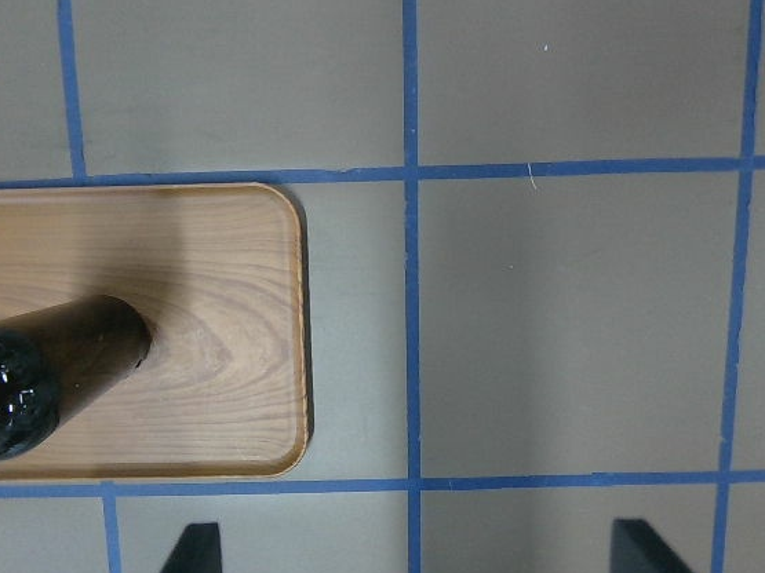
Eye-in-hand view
how far do the fingers have to go forward to get to the bottle located at <2, 382>
Measure in inches. Round it. Answer in JSON.
=> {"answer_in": 6}
What horizontal-and-vertical displacement aligns the gripper with the tray located at <203, 256>? Measure in inches. Round it. Answer in JSON. Positive means left and up.
=> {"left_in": 5, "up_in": 2}
Before grasping the bottle located at <2, 382>, what lateral and vertical alignment move is needed? Measure in inches. Round it. Answer in JSON. Use signs: + is left and up.
=> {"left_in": 8, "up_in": 0}
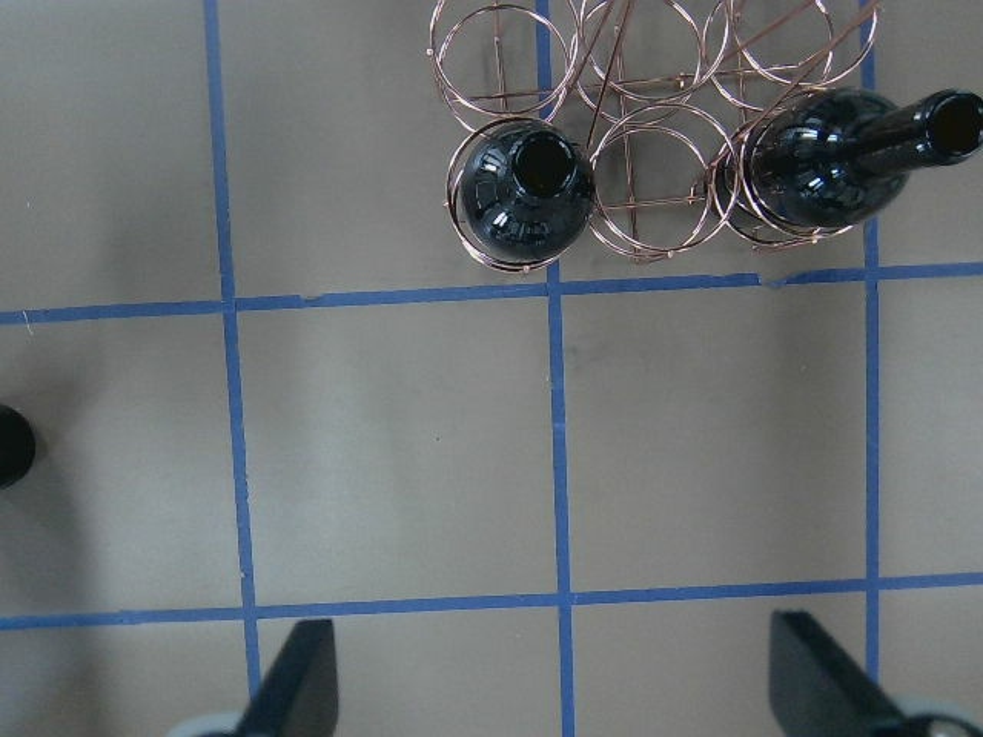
how far do the fingers have to go forward to get to the bottle located at <527, 180>
Measure in inches. Round it. Answer in JSON.
=> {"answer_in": 5}
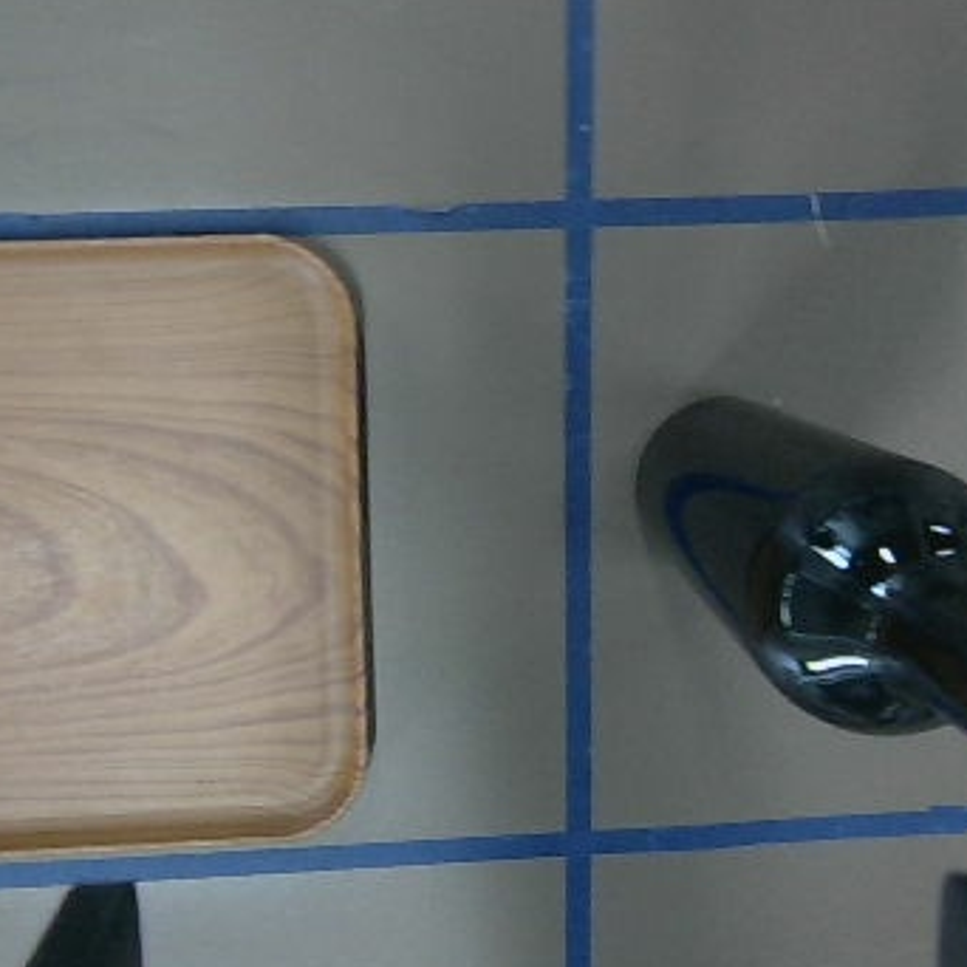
how far do the fingers have to go forward to get to the bottle located at <863, 575>
Measure in inches. Round it. Answer in JSON.
=> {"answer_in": 6}
